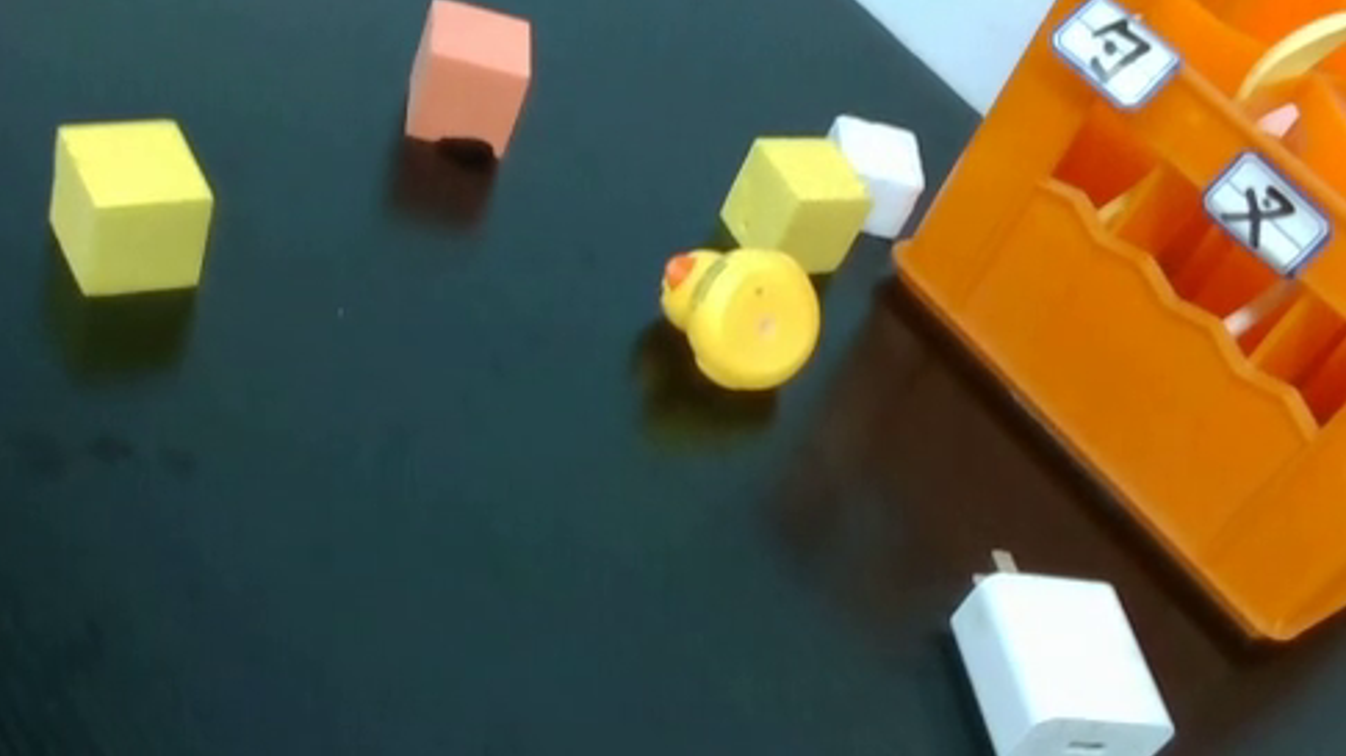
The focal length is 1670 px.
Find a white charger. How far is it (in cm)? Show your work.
Location: (1048, 649)
Edges: (975, 695), (1134, 640)
Apparent size = sqrt((1134 - 975)^2 + (695 - 640)^2) = 168 px
Physical size: about 5.0 cm
Depth = focal length * physical size / apparent size = 1670 * 5.0 / 168 = 49.7 cm
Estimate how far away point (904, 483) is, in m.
0.56
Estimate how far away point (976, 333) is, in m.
0.62
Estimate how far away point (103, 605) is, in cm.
43.0
